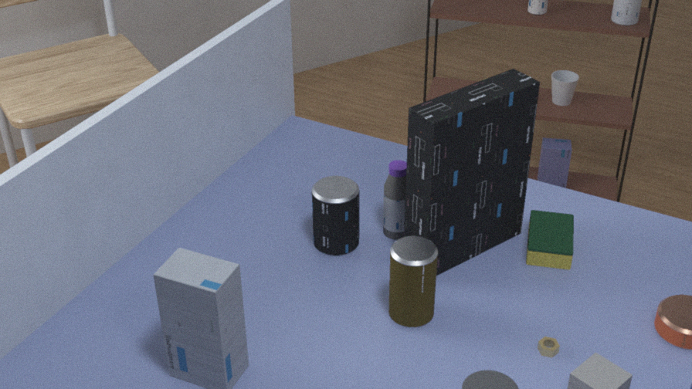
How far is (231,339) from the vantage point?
1.177m

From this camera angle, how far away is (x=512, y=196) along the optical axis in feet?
4.690

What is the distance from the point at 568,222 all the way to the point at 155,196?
26.29 inches

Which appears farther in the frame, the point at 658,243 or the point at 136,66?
the point at 136,66

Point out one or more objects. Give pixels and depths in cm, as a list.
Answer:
- sponge [550,239]: 142.5 cm
- box [202,319]: 114.1 cm
- can [335,215]: 139.9 cm

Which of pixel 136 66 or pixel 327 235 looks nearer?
pixel 327 235

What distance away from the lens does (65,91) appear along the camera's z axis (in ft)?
8.284

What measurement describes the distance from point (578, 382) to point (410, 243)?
0.292 metres

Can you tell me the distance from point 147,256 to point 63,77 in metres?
1.315

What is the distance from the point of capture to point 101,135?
1.327m

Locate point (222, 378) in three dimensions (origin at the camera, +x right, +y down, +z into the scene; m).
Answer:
(-0.162, 0.240, 1.190)

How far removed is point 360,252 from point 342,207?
101 millimetres

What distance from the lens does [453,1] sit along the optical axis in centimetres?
268.0

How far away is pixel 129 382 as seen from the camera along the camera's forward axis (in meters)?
1.226

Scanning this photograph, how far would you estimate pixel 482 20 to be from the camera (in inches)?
101.71

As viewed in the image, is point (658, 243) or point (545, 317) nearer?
point (545, 317)

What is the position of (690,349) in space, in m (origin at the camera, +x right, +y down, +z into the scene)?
(0.477, 0.215, 1.264)

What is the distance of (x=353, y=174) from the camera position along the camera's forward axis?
64.83 inches
